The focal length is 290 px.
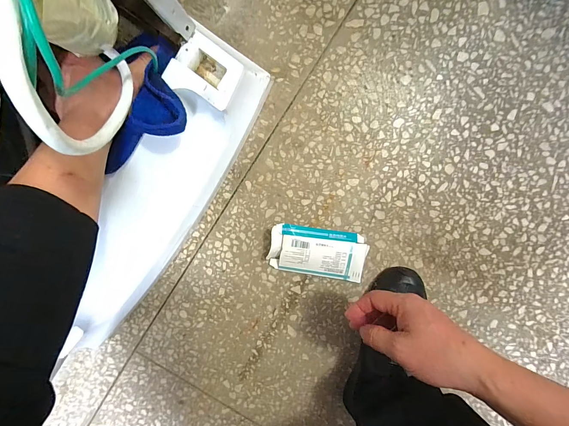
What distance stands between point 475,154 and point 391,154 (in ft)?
0.41

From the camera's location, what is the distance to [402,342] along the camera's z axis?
0.27 metres

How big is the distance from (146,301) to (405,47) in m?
0.56

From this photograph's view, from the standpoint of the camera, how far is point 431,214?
44.6 cm

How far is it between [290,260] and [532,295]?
39.4 cm

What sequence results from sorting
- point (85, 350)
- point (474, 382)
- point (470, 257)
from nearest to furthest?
point (474, 382) → point (470, 257) → point (85, 350)

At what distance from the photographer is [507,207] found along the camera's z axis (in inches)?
17.35

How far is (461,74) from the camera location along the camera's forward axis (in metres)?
0.41

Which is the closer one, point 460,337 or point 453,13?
point 460,337

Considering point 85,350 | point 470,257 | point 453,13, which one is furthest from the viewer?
point 85,350

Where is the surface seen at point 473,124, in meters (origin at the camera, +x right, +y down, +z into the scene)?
(0.279, -0.130, 0.423)

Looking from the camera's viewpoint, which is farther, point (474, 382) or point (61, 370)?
point (61, 370)

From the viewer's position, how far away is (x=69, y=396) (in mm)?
518

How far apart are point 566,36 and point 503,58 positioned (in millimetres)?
86

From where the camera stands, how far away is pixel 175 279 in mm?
477

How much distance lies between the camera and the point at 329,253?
1.448 ft

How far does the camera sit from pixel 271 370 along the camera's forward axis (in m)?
0.49

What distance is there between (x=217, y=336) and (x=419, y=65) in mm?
528

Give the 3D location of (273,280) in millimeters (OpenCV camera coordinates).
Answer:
(-17, 110, 470)

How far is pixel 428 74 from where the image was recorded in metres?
0.41

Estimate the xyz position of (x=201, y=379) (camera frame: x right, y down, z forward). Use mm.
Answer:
(-146, 293, 503)

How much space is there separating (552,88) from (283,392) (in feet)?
2.07

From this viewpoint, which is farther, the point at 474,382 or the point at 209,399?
the point at 209,399
